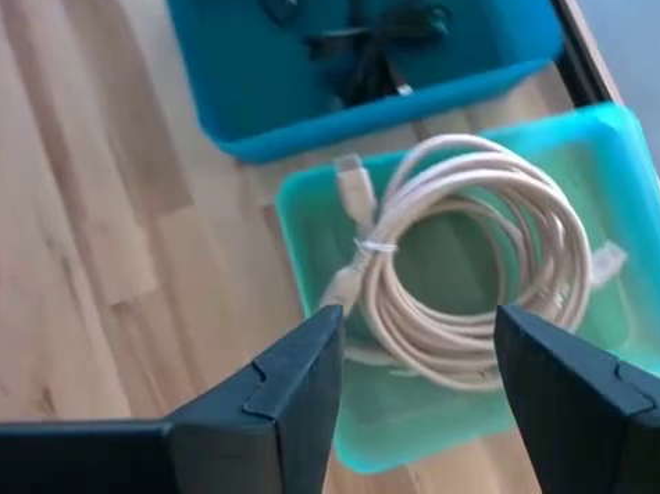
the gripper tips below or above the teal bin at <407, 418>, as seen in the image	above
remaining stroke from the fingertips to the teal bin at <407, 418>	17.0 cm
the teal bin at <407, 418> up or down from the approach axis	down
